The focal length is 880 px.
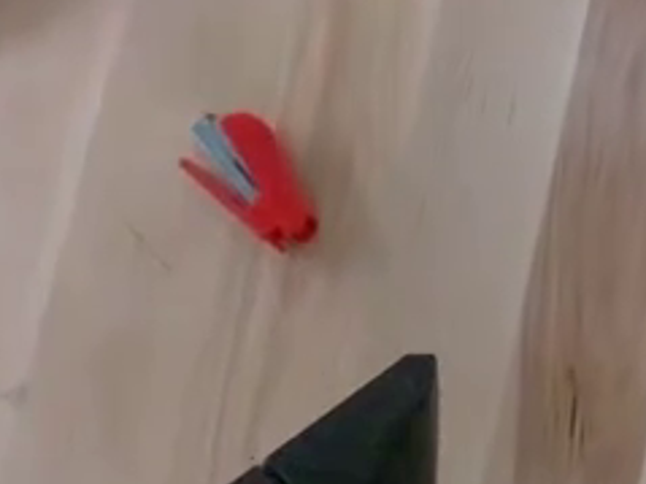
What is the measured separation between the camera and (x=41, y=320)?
27.3 centimetres

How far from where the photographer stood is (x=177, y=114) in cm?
27.4

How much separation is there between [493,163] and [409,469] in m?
0.18

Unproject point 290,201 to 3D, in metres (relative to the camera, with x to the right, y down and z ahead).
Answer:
(-0.008, -0.011, 0.249)

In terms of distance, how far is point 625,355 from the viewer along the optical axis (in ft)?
0.80

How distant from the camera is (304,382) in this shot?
10.15 inches

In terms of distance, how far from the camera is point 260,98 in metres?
0.27

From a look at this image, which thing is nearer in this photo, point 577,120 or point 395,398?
point 395,398

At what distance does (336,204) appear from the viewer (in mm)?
263

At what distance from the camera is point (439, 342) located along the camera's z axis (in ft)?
0.83

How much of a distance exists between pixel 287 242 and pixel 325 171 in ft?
0.08

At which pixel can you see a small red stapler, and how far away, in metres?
(255,182), 0.252 metres

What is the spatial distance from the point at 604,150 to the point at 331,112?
8.2cm

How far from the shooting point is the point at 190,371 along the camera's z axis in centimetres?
26.4

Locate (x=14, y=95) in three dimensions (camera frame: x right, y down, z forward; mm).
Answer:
(-89, -43, 283)

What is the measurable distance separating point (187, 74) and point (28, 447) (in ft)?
0.39

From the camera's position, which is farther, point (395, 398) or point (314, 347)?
point (314, 347)
